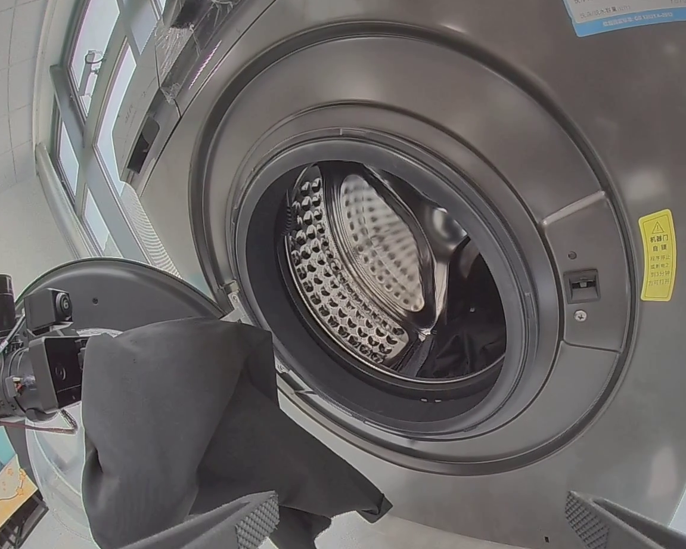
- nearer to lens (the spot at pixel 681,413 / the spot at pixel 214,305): spot at pixel 681,413
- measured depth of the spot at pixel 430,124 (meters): 0.180
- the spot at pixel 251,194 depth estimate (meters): 0.293
